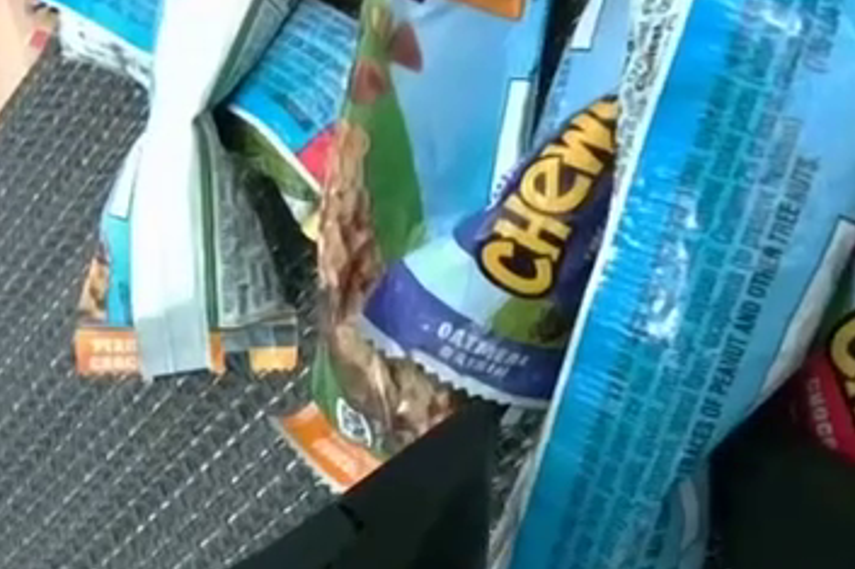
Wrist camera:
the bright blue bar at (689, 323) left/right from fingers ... 6 millimetres to the right
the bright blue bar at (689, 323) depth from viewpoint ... 85 millimetres
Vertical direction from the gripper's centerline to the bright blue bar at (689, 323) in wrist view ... up
